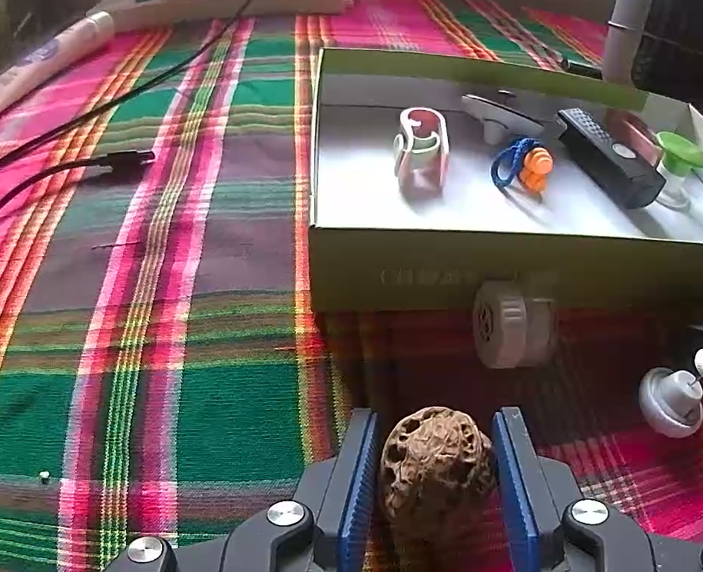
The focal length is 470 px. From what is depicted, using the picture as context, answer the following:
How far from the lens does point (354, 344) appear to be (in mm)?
148

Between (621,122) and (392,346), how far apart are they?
0.208m

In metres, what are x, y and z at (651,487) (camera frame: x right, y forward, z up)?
(0.089, 0.114, -0.062)

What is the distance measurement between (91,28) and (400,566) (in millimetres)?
419

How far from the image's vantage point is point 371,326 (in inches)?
5.98

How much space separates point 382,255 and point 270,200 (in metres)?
0.077

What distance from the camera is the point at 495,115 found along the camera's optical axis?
214mm

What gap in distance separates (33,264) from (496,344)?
18.3 cm

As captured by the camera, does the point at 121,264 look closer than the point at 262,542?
No

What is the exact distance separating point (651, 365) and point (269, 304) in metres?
0.137

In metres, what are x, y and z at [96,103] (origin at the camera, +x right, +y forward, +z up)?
(-0.168, 0.257, 0.115)

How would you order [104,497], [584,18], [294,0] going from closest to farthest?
[104,497], [294,0], [584,18]

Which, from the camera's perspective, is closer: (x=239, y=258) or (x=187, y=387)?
(x=187, y=387)

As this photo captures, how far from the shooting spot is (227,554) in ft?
0.226

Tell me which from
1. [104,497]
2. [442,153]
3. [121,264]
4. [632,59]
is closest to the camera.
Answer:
[104,497]

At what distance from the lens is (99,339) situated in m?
0.146

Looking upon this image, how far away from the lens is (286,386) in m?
0.138

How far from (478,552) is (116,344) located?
12.8cm

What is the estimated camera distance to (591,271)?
0.476 feet

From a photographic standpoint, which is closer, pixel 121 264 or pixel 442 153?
pixel 121 264

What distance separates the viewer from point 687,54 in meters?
0.255

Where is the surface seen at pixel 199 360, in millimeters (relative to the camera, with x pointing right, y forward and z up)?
(-48, 143, -23)

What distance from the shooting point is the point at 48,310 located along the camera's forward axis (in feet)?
0.502
